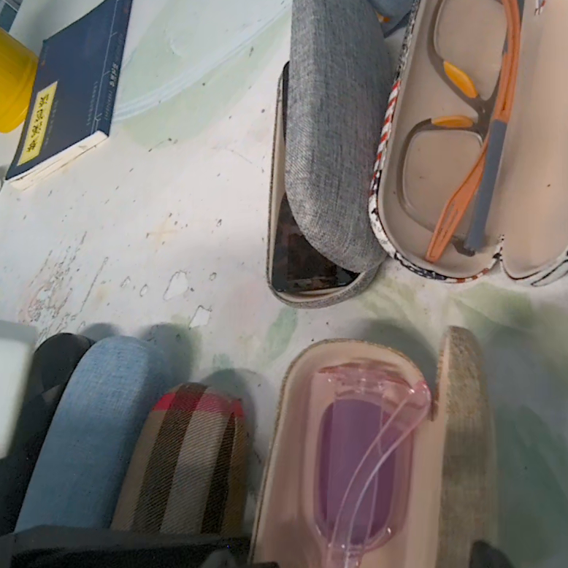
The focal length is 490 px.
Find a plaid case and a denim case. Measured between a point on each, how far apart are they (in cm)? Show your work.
Plaid case: pixel (190, 458), depth ≈ 22.1 cm
Denim case: pixel (99, 426), depth ≈ 25.6 cm
Gap across the image ≈ 5.8 cm
Depth gap = 25.6 − 22.1 = 3.5 cm
Distance = √(gap across the image² + depth gap²) = √(5.8² + 3.5²) = 6.8 cm
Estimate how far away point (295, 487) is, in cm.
17.3
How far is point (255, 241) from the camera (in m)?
0.298
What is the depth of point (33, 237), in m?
0.446
